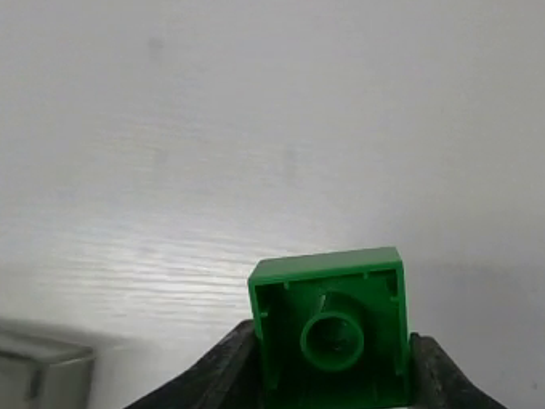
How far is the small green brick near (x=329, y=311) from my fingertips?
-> 1.9 cm
